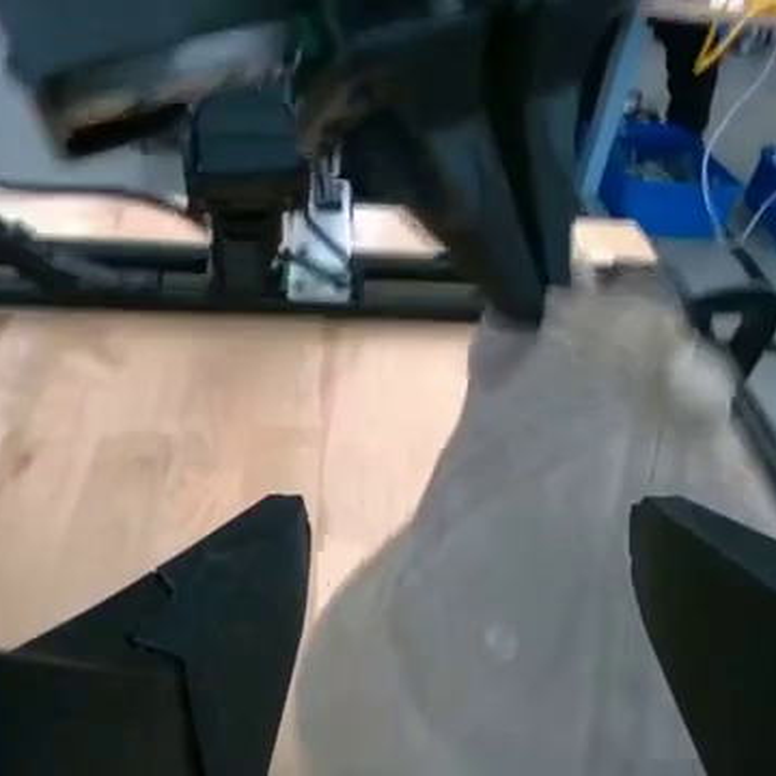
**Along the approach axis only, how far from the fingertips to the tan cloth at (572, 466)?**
1.4 inches

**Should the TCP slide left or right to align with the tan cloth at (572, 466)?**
right

